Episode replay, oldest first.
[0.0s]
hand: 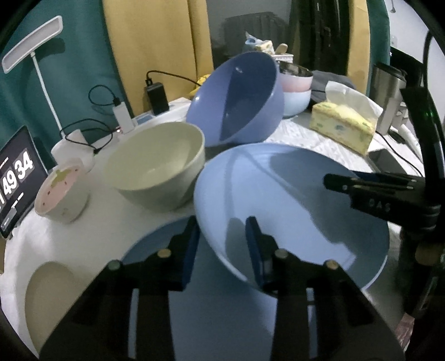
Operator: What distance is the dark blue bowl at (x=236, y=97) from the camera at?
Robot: About 27.1 centimetres.
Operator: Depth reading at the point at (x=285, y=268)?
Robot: Close to 6.6 centimetres.
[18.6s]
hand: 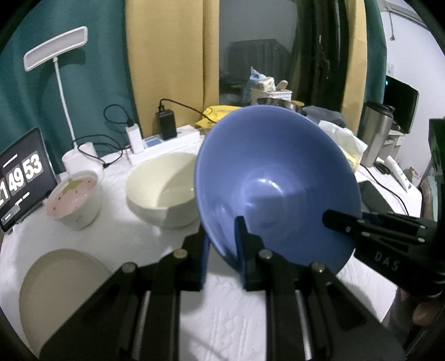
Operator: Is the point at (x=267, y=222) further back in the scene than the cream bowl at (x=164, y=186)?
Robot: nope
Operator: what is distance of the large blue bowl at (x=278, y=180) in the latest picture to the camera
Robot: Somewhere near 19.9 centimetres.
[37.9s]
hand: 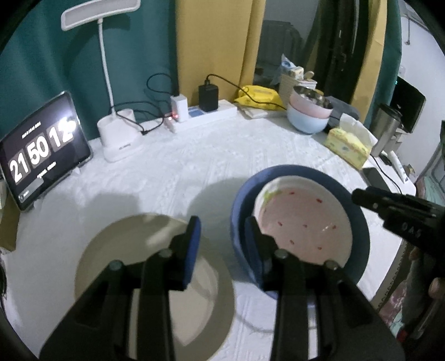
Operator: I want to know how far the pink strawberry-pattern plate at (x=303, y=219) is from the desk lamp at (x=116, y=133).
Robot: That's roughly 38.8 centimetres.
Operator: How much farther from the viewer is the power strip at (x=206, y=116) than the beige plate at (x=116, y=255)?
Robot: Estimated 22.7 centimetres.
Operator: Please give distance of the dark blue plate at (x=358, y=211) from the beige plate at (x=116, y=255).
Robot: The distance is about 31.8 centimetres.
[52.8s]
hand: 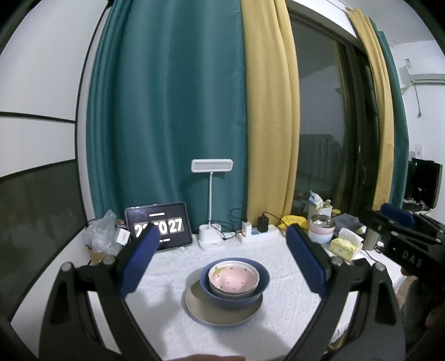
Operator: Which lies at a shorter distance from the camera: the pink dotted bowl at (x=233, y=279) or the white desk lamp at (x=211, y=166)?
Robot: I'd say the pink dotted bowl.
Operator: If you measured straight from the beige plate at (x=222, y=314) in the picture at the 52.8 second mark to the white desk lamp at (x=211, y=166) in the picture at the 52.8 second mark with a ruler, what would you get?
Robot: About 48.0 centimetres apart.
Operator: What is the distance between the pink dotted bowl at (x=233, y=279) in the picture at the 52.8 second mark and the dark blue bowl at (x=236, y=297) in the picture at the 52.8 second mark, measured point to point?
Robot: 9.9 centimetres
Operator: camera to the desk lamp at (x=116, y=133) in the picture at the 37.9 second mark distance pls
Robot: Depth: 31.8 centimetres.
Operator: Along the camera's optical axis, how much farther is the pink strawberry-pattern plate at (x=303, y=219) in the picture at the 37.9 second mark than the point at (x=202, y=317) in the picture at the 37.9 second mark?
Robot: 5.2 centimetres.
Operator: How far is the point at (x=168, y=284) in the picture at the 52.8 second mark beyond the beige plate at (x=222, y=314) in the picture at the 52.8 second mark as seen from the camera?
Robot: The gap is 11.1 centimetres.
